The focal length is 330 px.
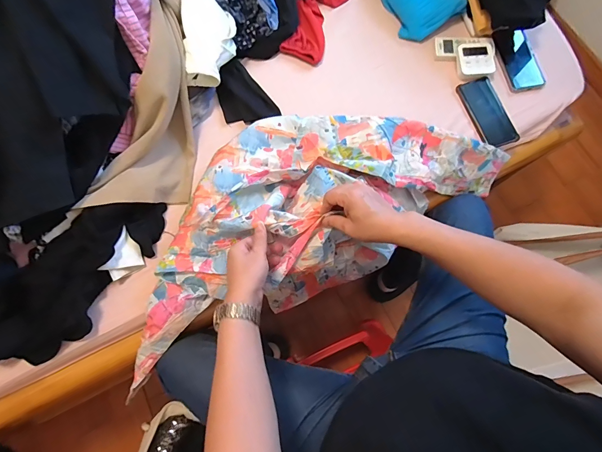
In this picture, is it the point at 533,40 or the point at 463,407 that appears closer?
the point at 463,407

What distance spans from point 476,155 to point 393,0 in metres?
0.429

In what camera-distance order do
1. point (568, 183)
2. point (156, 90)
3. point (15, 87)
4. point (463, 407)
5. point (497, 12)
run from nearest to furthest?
point (463, 407) → point (15, 87) → point (156, 90) → point (497, 12) → point (568, 183)

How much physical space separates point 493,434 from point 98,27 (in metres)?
0.719

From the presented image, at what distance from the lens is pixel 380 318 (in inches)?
43.60

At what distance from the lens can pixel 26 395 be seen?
1.937 feet

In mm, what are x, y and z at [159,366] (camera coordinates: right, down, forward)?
(-264, 262, 616)

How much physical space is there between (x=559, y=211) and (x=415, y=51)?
0.863 metres

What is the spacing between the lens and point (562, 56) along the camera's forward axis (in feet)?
2.469

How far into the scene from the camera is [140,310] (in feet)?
2.109

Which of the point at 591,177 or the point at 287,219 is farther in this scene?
the point at 591,177

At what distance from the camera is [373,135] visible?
24.56 inches

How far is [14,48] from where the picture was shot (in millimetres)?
448

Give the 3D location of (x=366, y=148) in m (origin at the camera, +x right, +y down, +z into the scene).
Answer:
(0.123, -0.146, 0.624)

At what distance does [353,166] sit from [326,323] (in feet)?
2.315

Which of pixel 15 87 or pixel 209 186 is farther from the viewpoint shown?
pixel 209 186

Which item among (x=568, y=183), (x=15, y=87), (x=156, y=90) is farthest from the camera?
(x=568, y=183)

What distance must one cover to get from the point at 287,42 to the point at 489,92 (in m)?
0.466

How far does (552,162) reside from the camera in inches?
47.68

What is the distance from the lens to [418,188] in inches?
25.81

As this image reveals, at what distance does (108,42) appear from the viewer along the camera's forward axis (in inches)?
20.92

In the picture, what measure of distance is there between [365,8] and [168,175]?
625 millimetres

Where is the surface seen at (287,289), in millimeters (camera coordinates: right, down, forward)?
(-27, 132, 690)
